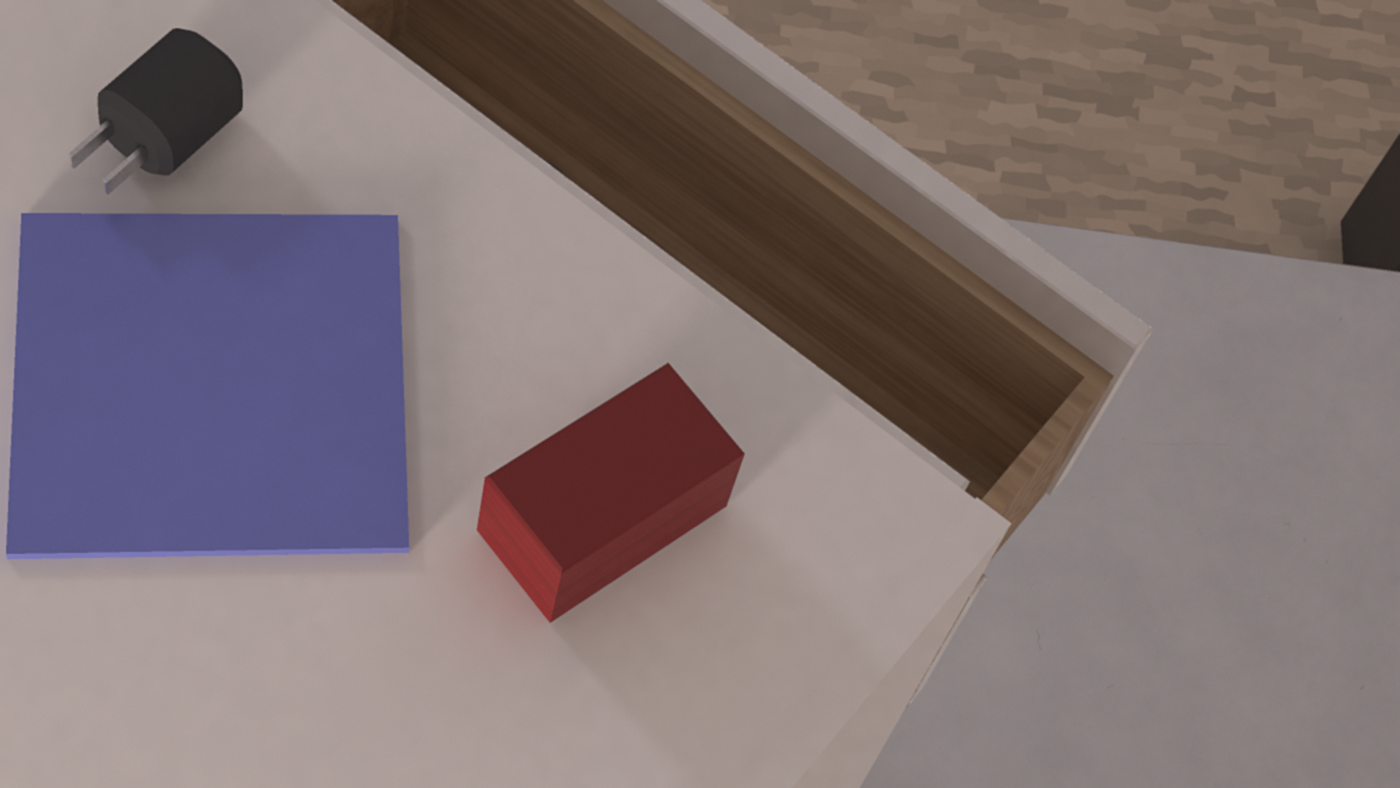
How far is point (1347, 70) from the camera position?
248.2 cm

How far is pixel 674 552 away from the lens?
2.324ft

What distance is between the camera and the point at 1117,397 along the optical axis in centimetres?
141.4

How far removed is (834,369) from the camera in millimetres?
1060

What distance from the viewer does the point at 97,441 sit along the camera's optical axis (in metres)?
0.696

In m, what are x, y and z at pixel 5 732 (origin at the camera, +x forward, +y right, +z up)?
(0.658, -0.176, -0.086)

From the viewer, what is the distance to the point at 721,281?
3.516 ft

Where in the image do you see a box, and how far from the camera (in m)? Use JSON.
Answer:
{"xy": [608, 491], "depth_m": 0.677}

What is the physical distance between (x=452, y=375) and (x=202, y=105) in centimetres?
10.3

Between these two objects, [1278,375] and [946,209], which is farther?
[1278,375]

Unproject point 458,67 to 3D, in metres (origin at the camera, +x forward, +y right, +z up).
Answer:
(1.100, -0.102, 0.138)

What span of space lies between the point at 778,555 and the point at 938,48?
5.784 ft

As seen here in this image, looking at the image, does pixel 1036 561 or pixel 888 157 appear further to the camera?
pixel 1036 561

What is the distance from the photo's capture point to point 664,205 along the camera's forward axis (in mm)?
1069

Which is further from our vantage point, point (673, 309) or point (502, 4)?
point (502, 4)

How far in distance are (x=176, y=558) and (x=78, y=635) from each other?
0.107 ft

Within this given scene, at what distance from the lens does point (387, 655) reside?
68.3 centimetres

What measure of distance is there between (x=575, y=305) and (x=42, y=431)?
0.152 metres
